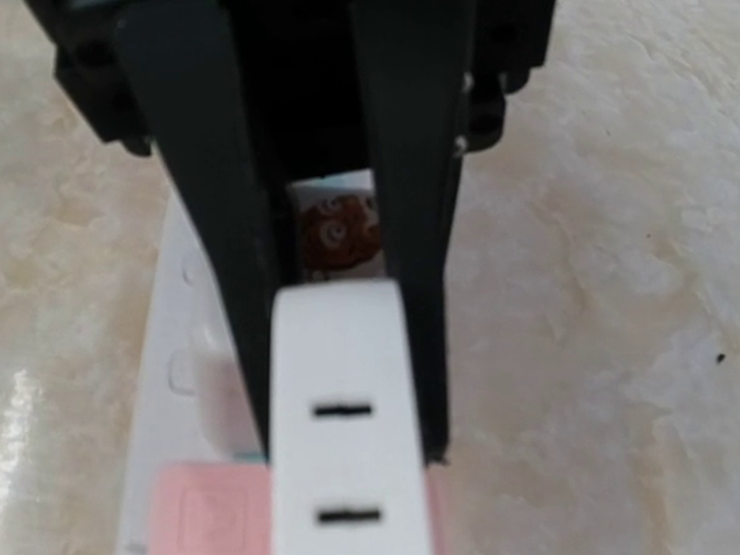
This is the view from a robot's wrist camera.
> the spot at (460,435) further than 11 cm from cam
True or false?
true
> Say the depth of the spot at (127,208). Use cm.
29.1
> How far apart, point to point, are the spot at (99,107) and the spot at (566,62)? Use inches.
13.1
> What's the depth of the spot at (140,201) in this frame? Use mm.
294
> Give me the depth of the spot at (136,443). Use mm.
203
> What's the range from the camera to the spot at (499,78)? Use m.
0.146
